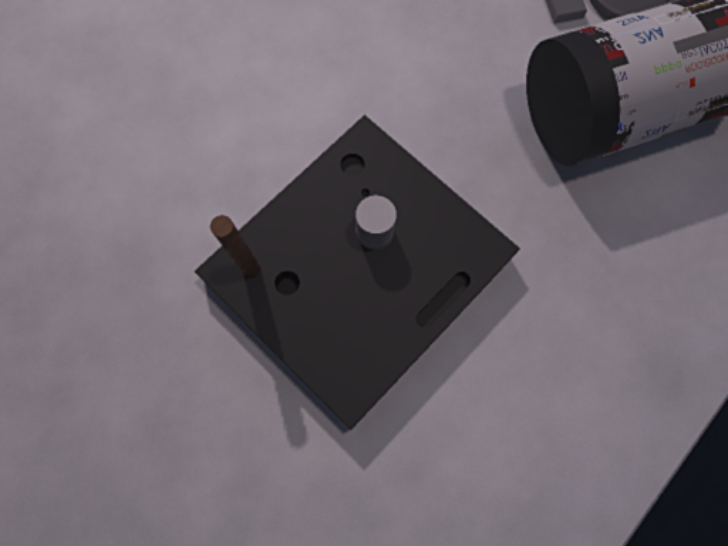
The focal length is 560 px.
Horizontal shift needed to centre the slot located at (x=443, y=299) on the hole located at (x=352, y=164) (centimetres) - 9.0 centimetres
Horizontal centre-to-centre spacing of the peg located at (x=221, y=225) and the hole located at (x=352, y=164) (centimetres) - 8.0 centimetres
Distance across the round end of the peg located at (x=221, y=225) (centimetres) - 0.9 centimetres
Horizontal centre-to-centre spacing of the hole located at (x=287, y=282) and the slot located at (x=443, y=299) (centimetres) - 8.1 centimetres
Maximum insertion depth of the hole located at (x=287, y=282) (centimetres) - 1.3 centimetres
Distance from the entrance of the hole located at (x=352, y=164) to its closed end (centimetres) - 0.5 centimetres
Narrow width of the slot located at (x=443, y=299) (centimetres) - 0.9 centimetres
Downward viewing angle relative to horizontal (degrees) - 75 degrees
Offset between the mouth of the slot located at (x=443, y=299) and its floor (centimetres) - 0.7 centimetres
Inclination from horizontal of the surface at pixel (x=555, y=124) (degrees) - 90 degrees
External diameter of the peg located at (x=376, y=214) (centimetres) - 2.0 centimetres
